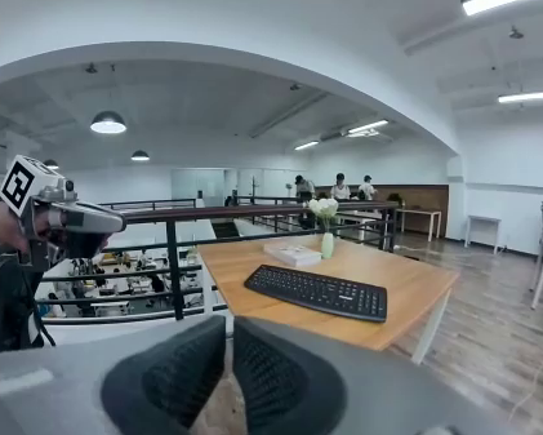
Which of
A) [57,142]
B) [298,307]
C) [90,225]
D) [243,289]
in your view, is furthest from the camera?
[57,142]

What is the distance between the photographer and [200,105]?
419.4 cm

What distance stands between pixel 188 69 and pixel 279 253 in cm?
368.0

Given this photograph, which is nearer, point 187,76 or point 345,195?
point 187,76

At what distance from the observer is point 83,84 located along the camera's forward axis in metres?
2.111

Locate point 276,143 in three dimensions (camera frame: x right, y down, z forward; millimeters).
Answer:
(225, -2492, 6443)

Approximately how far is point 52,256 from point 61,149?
694.1 centimetres

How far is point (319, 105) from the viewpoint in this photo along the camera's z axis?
4649 mm

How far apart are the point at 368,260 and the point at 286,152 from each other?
6.097m

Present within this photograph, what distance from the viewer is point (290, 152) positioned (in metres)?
6.612

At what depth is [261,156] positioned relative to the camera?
634.3 cm

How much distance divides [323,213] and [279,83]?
3896 millimetres

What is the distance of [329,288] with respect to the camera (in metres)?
0.597

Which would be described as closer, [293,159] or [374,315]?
[374,315]

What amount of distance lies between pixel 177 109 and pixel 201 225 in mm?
3136

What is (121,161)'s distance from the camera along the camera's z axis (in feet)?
14.735

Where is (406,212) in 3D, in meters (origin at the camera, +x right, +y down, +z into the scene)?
(3.915, -0.152, 5.258)

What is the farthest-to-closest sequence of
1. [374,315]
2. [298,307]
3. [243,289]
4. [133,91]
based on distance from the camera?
[133,91]
[243,289]
[298,307]
[374,315]

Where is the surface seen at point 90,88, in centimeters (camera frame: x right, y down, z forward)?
(-332.9, -258.7, 231.4)

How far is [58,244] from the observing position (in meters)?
0.173

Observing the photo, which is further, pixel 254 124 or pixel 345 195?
pixel 254 124

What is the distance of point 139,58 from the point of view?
1.002 metres

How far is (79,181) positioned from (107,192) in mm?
980
